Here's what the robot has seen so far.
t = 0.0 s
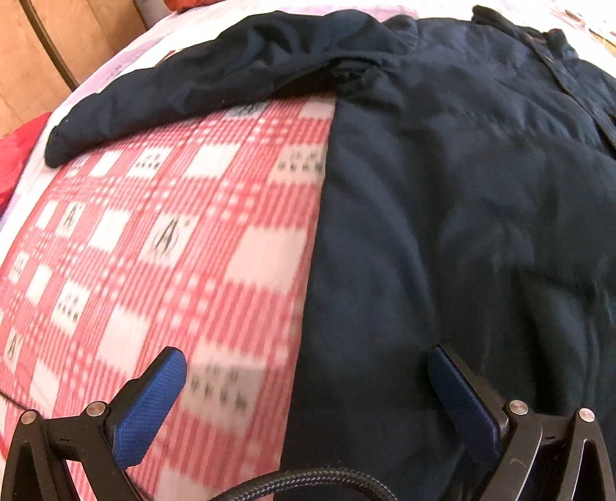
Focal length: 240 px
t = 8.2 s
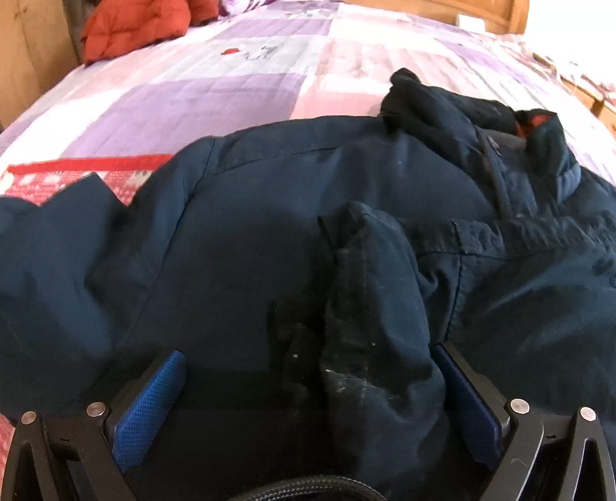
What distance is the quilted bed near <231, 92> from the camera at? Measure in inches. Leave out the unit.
10.0

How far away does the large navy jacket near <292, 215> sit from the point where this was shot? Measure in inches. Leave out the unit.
5.2

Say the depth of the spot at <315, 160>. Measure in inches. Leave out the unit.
6.0

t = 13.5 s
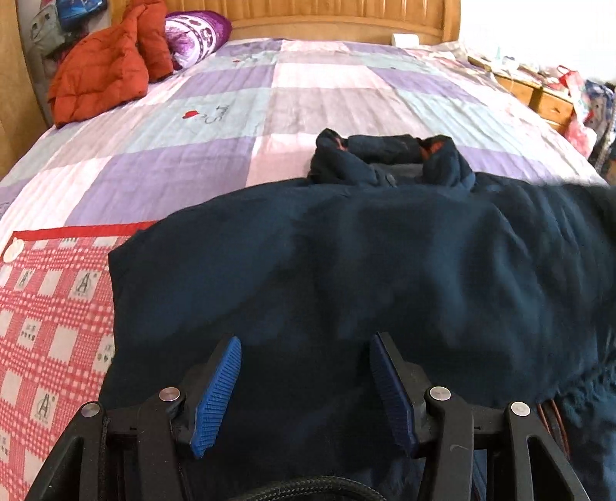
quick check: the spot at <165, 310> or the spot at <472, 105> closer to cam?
spot at <165, 310>

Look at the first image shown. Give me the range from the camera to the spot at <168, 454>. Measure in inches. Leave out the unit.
3.2

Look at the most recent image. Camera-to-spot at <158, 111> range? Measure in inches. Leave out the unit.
17.9

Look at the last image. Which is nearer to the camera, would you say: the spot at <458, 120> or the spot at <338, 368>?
spot at <338, 368>

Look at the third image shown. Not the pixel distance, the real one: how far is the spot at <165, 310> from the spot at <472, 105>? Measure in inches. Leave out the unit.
30.5

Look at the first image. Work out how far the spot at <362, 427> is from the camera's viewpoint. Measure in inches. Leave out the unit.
3.3

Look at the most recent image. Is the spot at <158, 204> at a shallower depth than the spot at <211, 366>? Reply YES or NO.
NO.

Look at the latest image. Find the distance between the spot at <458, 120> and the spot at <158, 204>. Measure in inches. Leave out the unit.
22.7

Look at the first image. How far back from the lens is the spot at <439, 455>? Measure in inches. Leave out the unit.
2.8

